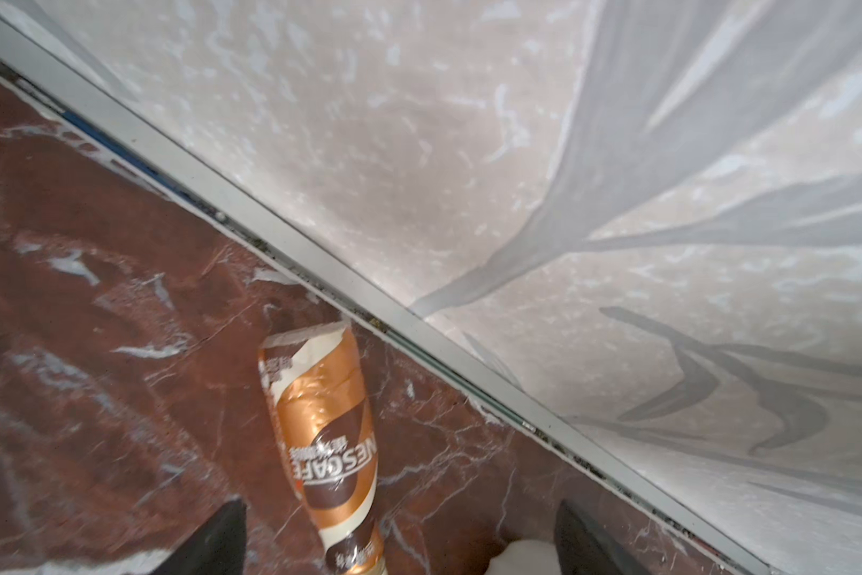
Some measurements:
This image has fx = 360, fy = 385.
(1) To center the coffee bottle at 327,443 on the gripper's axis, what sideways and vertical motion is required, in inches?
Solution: 1.5in left, 2.3in down
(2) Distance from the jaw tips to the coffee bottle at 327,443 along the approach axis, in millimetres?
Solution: 86mm
